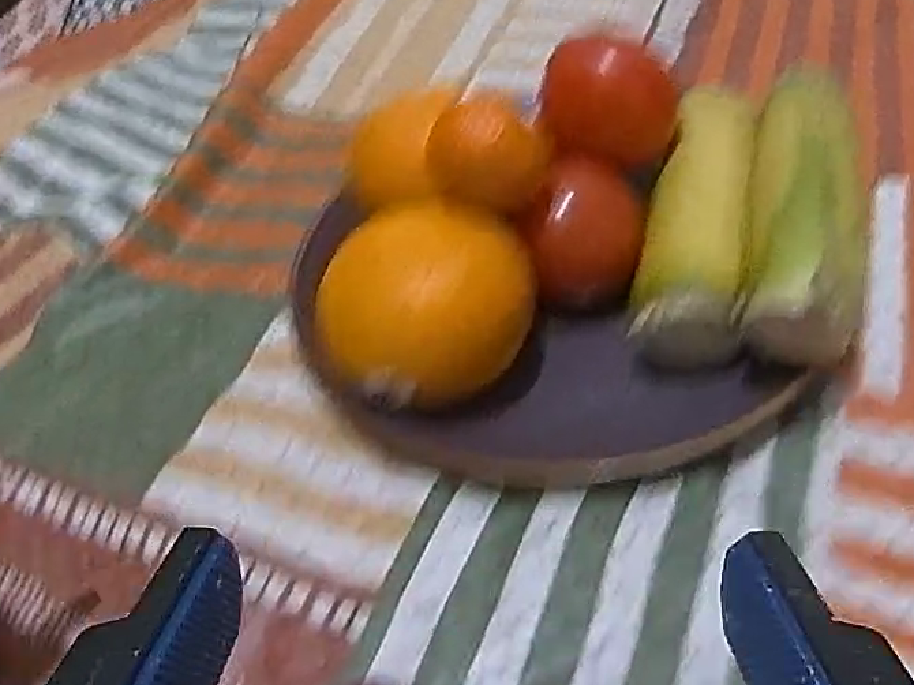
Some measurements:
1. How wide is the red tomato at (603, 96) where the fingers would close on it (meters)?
0.045 meters wide.
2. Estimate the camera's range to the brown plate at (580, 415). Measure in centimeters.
It's roughly 24.1 centimeters from the lens.
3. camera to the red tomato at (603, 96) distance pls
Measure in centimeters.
Approximately 25.9 centimeters.
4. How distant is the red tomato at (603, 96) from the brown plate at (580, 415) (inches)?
Looks like 4.0 inches.
